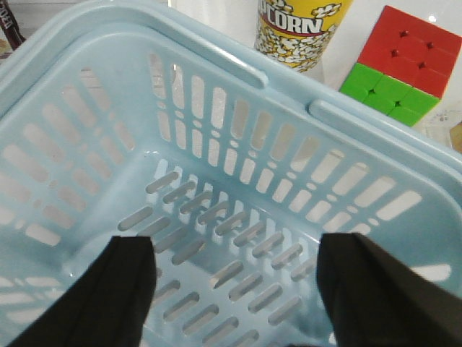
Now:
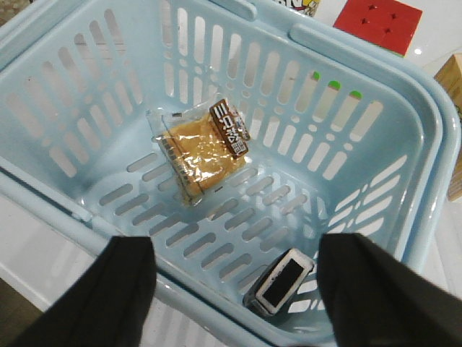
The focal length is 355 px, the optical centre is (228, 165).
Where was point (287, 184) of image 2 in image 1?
[299, 242]
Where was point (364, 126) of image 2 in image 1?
[395, 210]
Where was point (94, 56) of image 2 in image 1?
[72, 120]
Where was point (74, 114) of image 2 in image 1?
[52, 185]
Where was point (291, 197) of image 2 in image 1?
[304, 259]
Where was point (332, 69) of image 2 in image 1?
[360, 152]
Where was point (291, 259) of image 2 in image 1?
out of view
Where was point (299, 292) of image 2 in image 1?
out of view
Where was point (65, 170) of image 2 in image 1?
[45, 241]
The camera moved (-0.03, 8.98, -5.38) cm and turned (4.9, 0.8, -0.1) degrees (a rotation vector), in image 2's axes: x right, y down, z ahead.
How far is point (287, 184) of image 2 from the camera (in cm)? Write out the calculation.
Match in image 1: (299, 242)
Lens distortion: small
Corrected for the turn = (299, 242) rotated by (-4.9, -0.8, 0.1) degrees = (295, 274)
Disparity in y = 274 - 184 = 90 px
Pixels from centre = 274 - 165 = 109 px
Depth = (focal length * move down - pixels from centre * move ahead) / disparity = (355 * 8.98 - 109 * (-5.38)) / 90 = (3187.9 - (-586.42)) / 90 = 3774.32 / 90 = 41.9 cm
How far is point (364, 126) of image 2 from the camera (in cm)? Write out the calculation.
Match in image 1: (395, 210)
Lens distortion: small
Corrected for the turn = (395, 210) rotated by (-4.9, -0.8, 0.1) degrees = (391, 241)
Disparity in y = 241 - 126 = 115 px
Pixels from centre = 241 - 165 = 76 px
Depth = (focal length * move down - pixels from centre * move ahead) / disparity = (355 * 8.98 - 76 * (-5.38)) / 115 = (3187.9 - (-408.88)) / 115 = 3596.78 / 115 = 31.3 cm
